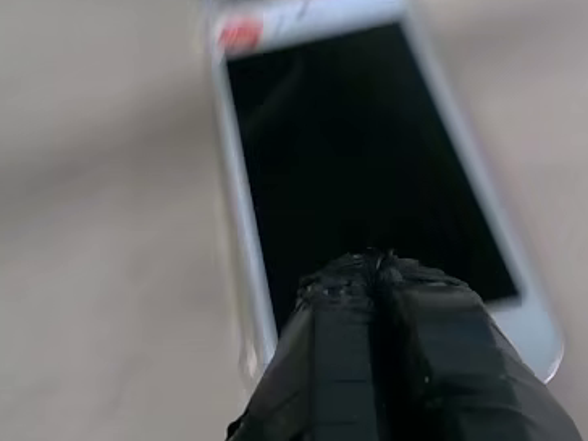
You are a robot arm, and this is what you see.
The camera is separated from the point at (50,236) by 0.16 meters.
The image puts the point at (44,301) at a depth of 0.15 meters.
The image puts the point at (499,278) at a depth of 0.14 meters.
